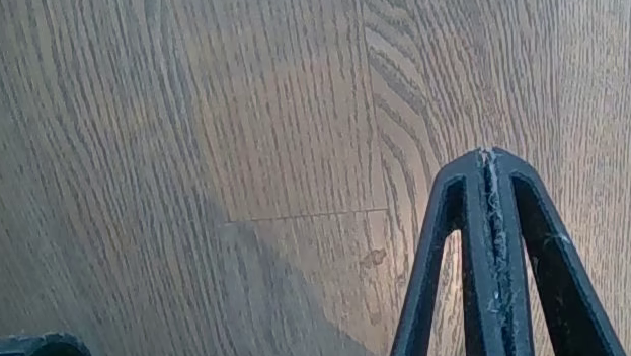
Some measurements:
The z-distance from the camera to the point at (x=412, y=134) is 0.45 m.
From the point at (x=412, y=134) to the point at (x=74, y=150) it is 0.24 m.
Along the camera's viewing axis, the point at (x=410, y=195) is 0.46 m out.
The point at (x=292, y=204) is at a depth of 0.49 m.
